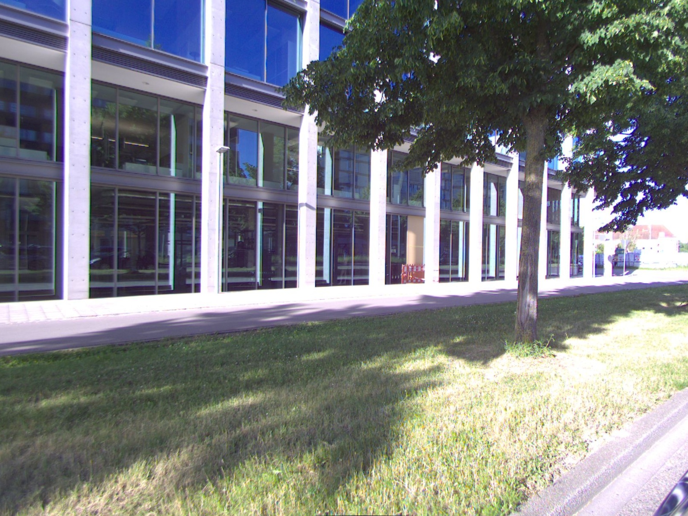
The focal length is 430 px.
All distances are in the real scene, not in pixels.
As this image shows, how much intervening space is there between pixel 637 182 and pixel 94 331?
15.0 meters

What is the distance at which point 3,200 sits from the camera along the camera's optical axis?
41.3 ft

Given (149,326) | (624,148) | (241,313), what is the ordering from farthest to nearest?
(624,148) > (241,313) > (149,326)

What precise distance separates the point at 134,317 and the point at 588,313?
10.6 m

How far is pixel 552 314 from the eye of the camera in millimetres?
10427

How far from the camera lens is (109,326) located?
8395 mm

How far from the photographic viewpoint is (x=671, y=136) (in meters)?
10.9

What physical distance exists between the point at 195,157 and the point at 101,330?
922 cm

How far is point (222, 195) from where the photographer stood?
47.1 ft

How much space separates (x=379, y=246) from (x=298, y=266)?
13.1 feet

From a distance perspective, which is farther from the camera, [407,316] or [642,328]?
[407,316]

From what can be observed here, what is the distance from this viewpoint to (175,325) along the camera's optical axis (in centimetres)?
858

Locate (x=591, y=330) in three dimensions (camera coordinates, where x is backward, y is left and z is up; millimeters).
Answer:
(-8037, -4785, -1349)

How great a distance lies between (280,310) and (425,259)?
12.1 metres

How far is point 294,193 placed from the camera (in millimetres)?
18110

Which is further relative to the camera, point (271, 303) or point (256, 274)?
point (256, 274)

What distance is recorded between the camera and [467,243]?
2835 cm

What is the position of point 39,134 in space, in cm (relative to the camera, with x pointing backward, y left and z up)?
(-1305, 901, 353)

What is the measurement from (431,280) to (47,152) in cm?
1595

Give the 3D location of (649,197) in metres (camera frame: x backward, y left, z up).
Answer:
(-14.78, -10.96, 2.09)

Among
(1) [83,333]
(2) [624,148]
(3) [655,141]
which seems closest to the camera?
(1) [83,333]

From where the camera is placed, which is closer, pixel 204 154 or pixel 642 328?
pixel 642 328

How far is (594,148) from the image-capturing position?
13.6 metres
